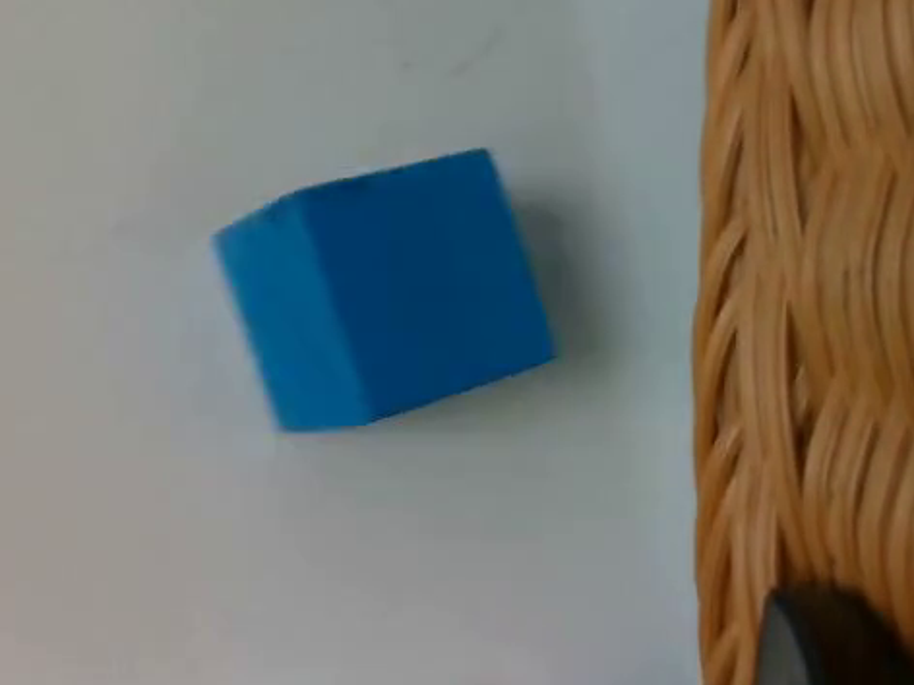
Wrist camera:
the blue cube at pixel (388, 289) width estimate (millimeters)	71
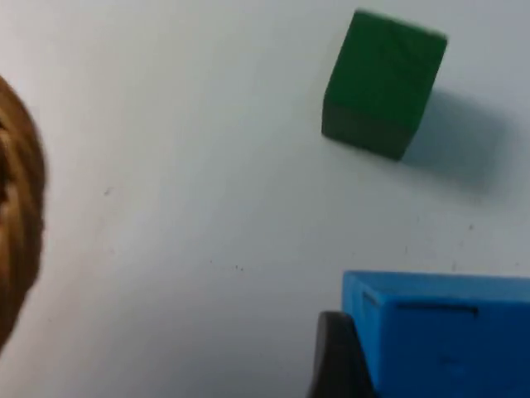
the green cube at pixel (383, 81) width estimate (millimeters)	48
